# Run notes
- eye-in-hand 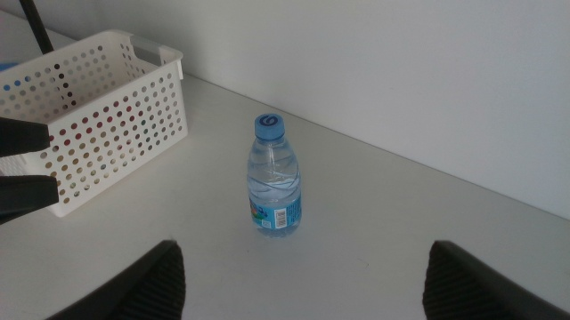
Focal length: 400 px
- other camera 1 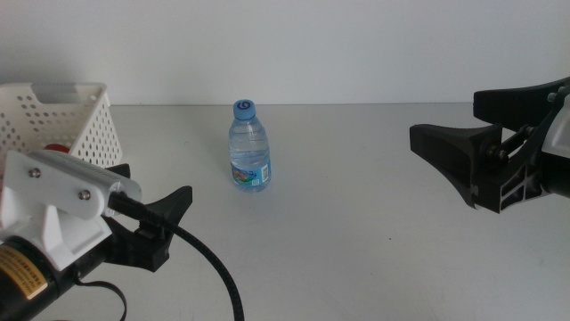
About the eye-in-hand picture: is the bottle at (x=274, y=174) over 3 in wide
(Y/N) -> N
